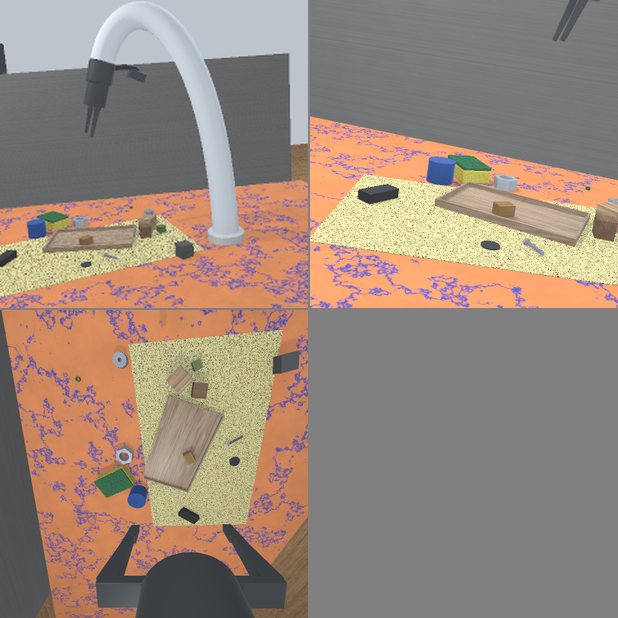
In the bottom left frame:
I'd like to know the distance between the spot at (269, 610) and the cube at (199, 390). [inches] 101.3 in
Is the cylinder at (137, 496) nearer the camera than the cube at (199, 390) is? no
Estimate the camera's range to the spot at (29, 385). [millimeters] 394 mm
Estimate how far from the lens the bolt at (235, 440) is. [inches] 15.4 in
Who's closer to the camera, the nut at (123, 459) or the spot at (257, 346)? the spot at (257, 346)
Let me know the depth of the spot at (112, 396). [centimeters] 38.4 cm
